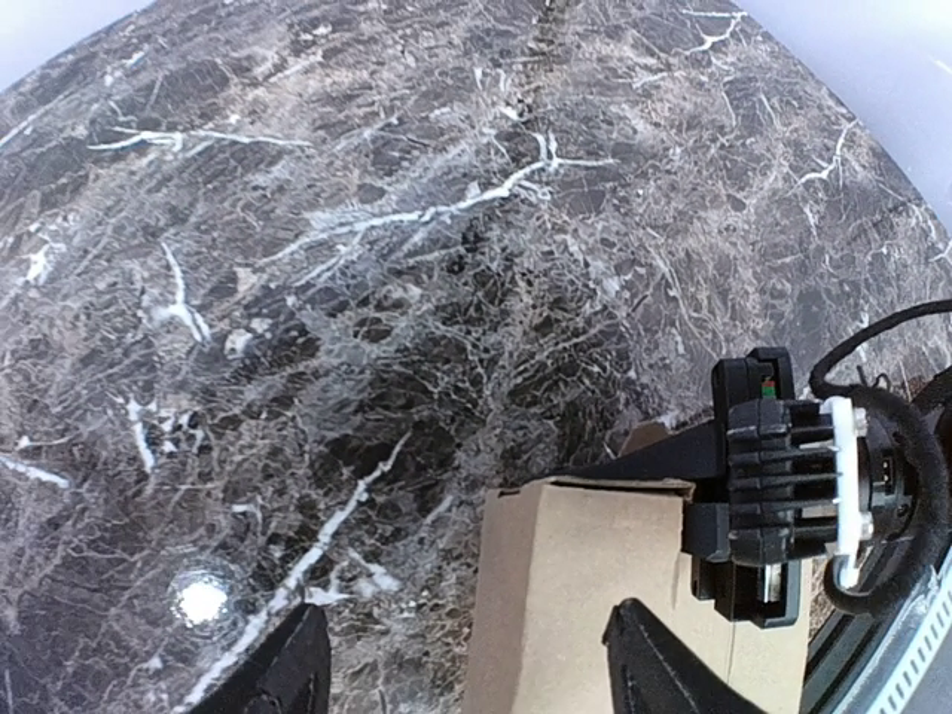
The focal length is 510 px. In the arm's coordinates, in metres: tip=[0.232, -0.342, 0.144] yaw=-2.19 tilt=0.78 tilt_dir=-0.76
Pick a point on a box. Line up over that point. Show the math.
Box: pixel (570, 549)
Spot straight below the gripper: (433, 580)
Error right in the image ~ 0.034 m
Error up in the image ~ 0.014 m
Image right, in the arm's axes = (cos(yaw), sin(yaw)) = (cos(-2.19), sin(-2.19)) = (-0.580, -0.814)
Image up, in the arm's axes = (-sin(yaw), cos(yaw)) = (0.814, -0.580)
Move = error right * image right + error up * image up = 0.034 * (-0.580, -0.814) + 0.014 * (0.814, -0.580) = (-0.008, -0.036) m
Target = tip + move = (0.232, -0.342) + (-0.008, -0.036) = (0.224, -0.378) m
Distance to move = sqrt((-0.008)**2 + (-0.036)**2) = 0.037 m
Lined up before moving (within 0.02 m)? 0.037 >= 0.02, so no
